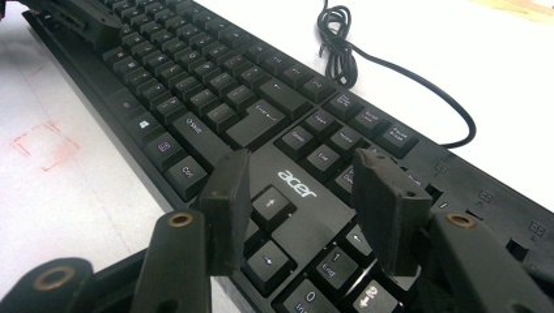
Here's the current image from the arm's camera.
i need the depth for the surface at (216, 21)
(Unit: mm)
238 mm
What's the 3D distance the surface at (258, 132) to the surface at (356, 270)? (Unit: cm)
8.7 cm
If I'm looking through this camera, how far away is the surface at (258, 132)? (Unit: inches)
6.3 in
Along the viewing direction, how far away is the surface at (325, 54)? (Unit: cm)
24.4 cm
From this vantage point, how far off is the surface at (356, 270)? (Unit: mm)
117 mm
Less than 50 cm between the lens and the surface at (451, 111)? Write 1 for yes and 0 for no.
1
